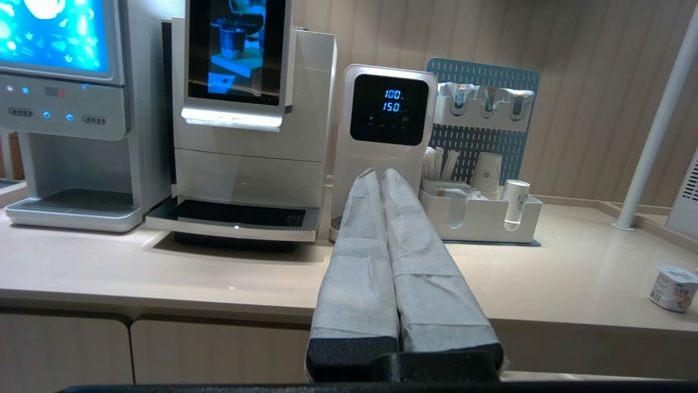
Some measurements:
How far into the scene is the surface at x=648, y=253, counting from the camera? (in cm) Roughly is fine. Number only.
88
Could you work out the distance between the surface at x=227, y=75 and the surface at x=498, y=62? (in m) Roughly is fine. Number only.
0.86
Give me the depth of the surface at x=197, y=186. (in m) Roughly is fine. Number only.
0.72
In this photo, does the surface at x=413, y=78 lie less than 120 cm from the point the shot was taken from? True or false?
True.
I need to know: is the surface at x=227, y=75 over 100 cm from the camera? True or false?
False.
